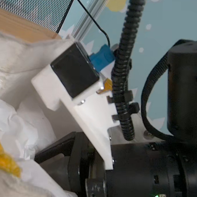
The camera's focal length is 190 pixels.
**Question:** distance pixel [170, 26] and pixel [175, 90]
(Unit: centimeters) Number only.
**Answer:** 54.2

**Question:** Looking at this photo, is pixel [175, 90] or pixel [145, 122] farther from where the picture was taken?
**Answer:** pixel [145, 122]

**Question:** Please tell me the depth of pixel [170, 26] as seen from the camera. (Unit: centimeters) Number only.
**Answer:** 64.1

